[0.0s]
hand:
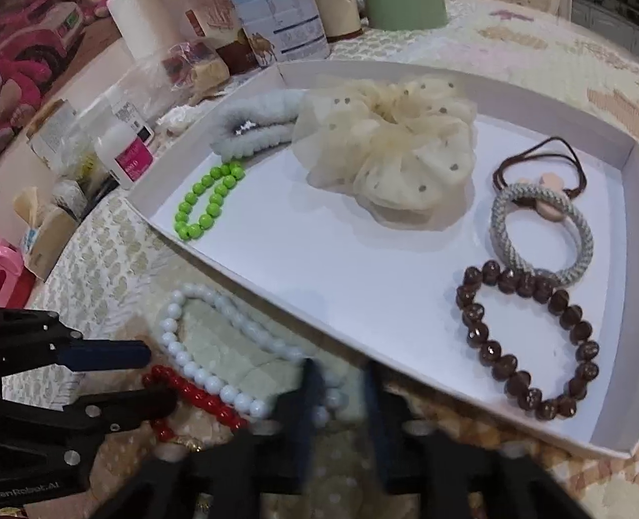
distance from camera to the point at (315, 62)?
0.254 metres
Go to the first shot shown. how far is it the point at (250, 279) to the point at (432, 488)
0.138 metres
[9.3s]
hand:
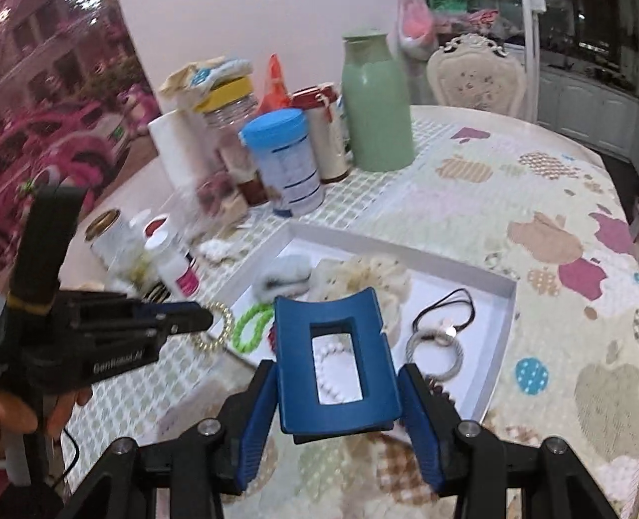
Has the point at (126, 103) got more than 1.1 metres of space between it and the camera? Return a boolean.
false
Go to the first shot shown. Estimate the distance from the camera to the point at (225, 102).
0.256 metres
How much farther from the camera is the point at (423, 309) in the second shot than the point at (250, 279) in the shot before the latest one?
0.165 metres
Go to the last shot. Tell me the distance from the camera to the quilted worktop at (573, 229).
0.363 metres
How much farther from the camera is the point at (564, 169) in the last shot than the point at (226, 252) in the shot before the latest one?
0.304 metres
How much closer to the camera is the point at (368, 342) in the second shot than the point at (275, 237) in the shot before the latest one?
0.056 metres
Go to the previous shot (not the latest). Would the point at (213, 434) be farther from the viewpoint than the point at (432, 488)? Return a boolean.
true
